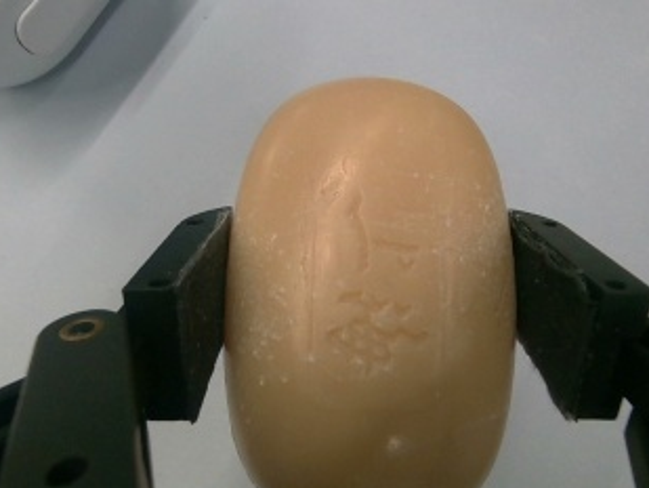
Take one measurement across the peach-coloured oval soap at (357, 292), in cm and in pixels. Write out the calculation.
Real span ≈ 5.7 cm
Opposite edges: (227, 292), (513, 292)
Apparent span = 513 - 227 = 286 px
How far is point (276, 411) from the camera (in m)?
0.081
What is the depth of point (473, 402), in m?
0.082
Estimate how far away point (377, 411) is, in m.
0.078
